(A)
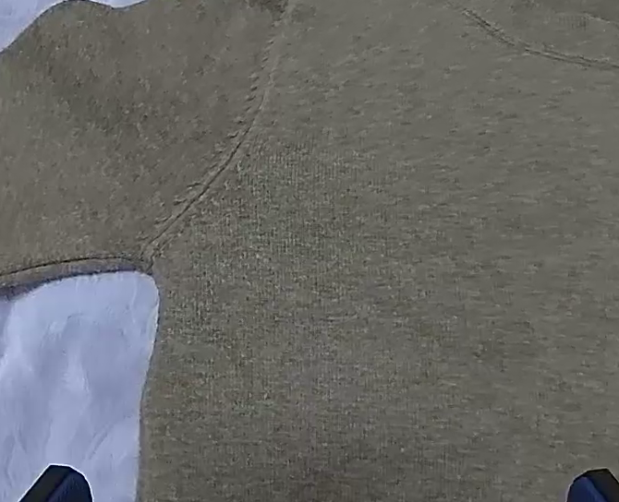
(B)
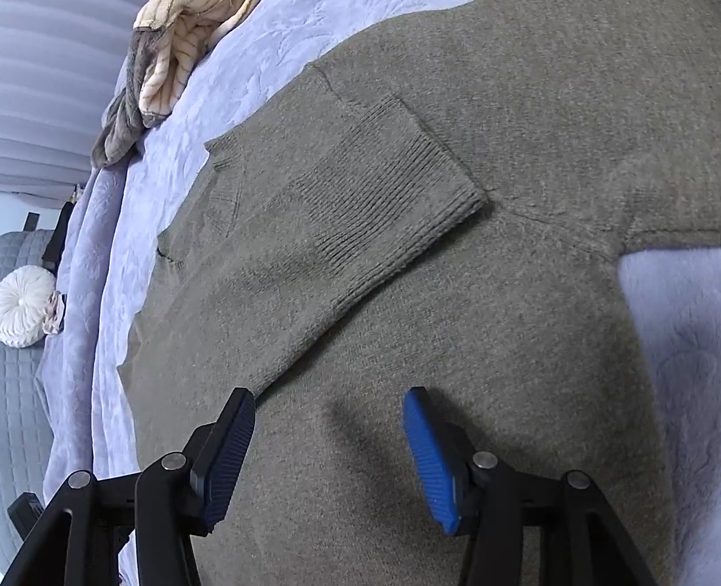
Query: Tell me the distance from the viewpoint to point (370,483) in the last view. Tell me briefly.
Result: 124 millimeters.
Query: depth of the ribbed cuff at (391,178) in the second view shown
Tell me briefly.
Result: Depth: 140 millimeters.
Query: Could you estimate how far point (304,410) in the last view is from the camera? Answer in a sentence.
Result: It's 155 millimeters away.
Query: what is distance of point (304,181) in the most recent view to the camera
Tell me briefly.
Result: Close to 175 millimeters.
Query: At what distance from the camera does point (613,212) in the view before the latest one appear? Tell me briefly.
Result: 252 millimeters.
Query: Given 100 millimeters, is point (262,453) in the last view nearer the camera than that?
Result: no
